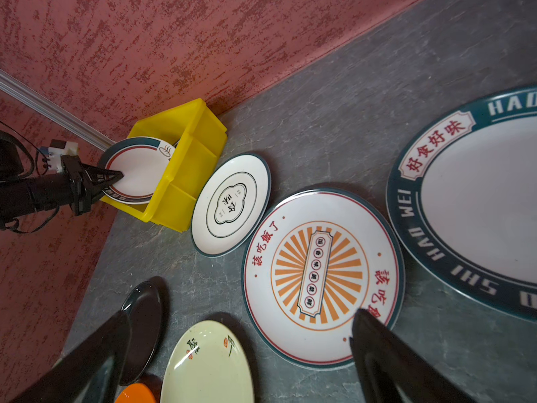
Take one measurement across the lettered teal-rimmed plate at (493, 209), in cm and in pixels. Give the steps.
True span ≈ 17.3 cm
Opposite edges: (474, 100), (474, 299)
Span in pixels = 299 - 100 = 199 px
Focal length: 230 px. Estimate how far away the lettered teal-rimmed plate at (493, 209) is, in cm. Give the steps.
Depth = focal length · true span / span in pixels = 230 · 17.3 / 199 = 20.0 cm
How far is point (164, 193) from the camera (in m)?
0.40
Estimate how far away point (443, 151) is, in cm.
22.7
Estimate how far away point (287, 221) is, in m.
0.31
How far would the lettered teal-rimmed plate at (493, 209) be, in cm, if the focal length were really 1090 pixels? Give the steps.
Depth = focal length · true span / span in pixels = 1090 · 17.3 / 199 = 94.8 cm
